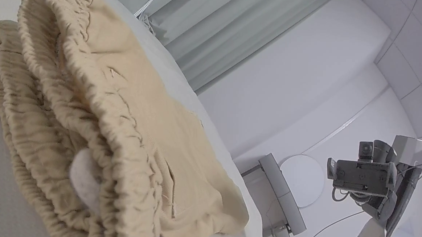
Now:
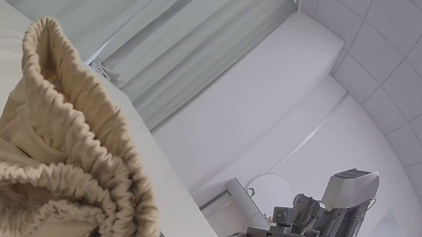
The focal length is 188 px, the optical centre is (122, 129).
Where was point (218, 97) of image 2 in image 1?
[262, 67]
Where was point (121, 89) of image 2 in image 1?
[166, 46]
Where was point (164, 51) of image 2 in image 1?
[213, 11]
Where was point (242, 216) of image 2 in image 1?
[272, 194]
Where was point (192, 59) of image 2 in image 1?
[240, 23]
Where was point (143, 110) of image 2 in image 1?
[188, 70]
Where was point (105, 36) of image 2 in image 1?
out of view
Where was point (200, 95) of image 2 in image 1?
[243, 63]
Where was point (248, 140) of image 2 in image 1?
[288, 115]
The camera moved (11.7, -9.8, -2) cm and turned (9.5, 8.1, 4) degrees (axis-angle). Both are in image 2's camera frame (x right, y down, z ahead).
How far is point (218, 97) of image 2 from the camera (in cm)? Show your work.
Match in image 1: (262, 67)
Lens distortion: too large to triangulate
Depth by eye ≈ 203.5 cm
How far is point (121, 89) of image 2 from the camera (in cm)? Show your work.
Match in image 1: (166, 46)
Lens distortion: too large to triangulate
Depth by eye ≈ 170.2 cm
